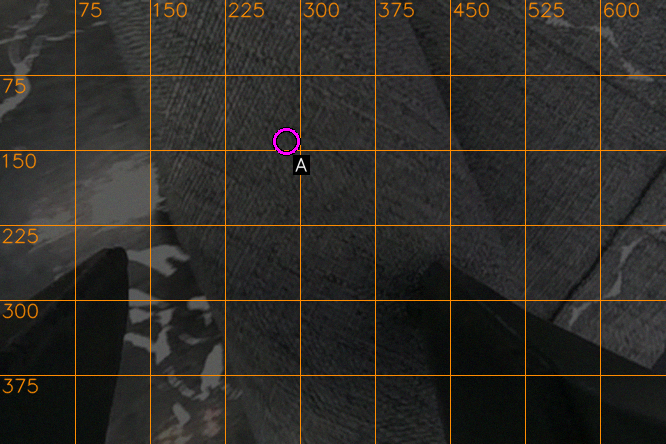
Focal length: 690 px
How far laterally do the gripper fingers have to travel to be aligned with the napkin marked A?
0.004 metres right
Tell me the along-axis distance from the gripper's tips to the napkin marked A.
Roughly 0.015 metres
